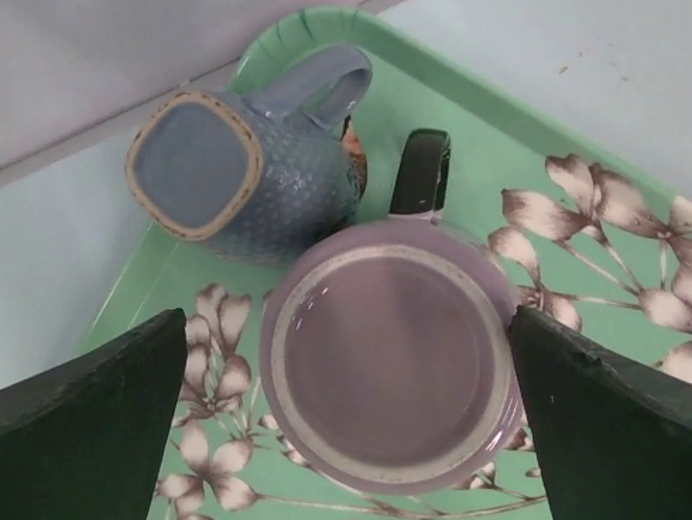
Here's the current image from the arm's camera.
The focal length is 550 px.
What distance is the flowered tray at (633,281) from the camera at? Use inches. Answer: roughly 8.8 inches
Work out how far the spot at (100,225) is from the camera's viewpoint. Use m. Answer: roughly 0.283 metres
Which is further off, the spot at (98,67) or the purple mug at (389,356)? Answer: the spot at (98,67)
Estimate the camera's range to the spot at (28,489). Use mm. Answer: roughly 79 millimetres
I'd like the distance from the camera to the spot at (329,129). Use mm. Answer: roughly 224 millimetres
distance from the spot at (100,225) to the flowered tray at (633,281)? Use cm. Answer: roughly 25.2 centimetres
